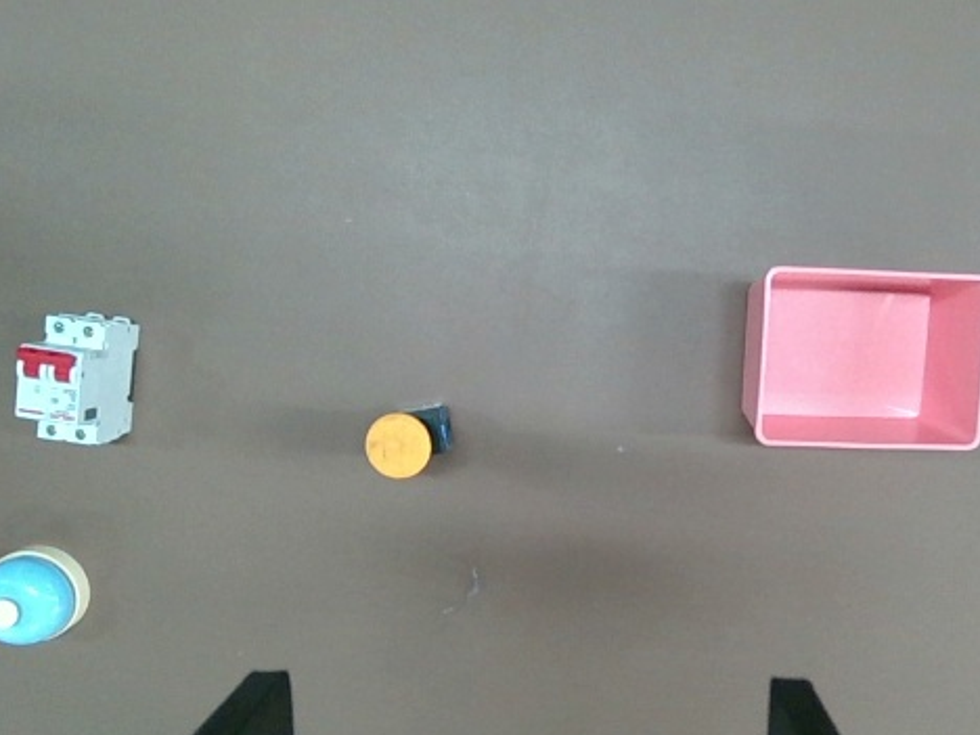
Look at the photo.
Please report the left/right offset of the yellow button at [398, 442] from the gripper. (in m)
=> My estimate is 0.100 metres left.
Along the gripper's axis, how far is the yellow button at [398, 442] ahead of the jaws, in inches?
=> Roughly 12.5 inches.
